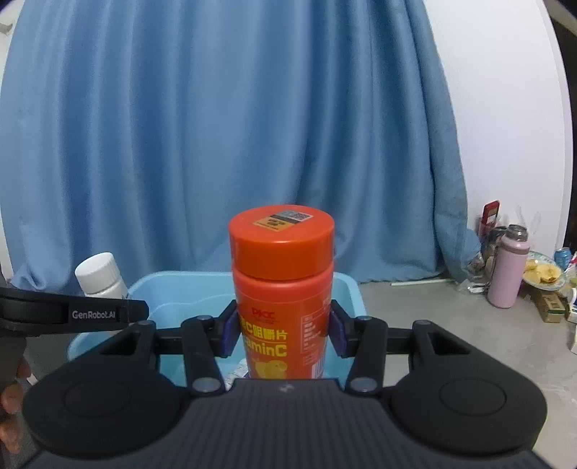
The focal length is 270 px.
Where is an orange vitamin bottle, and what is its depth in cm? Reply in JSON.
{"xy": [282, 292], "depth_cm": 9.4}
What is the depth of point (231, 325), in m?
0.11
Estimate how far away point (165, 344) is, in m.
0.09
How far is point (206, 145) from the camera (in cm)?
60.1
